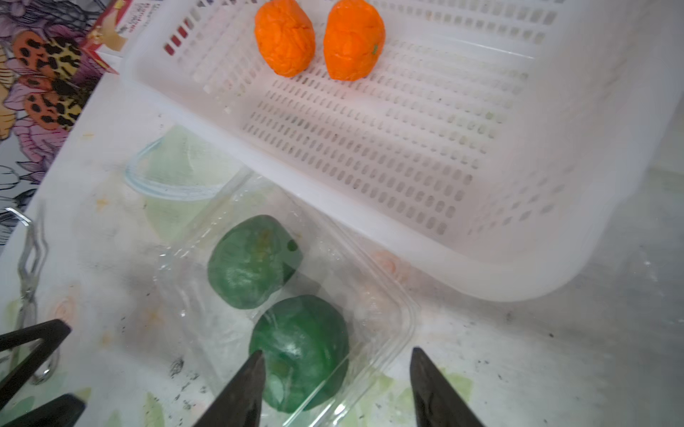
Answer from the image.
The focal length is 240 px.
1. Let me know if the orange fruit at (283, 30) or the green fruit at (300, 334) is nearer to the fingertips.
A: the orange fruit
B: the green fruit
B
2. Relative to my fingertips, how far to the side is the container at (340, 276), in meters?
0.003 m to the right
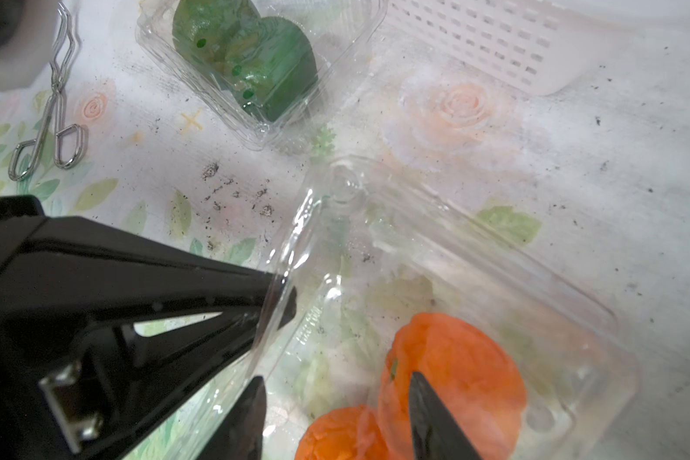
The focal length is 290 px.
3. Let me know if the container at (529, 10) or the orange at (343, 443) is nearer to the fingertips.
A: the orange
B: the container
A
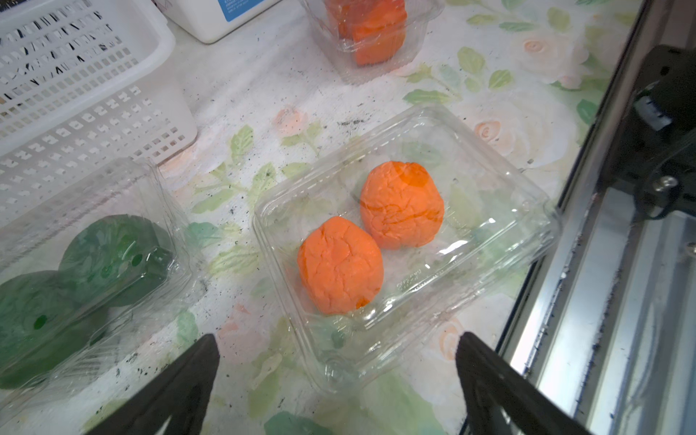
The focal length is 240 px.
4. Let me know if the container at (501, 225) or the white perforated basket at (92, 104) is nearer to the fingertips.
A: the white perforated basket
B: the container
B
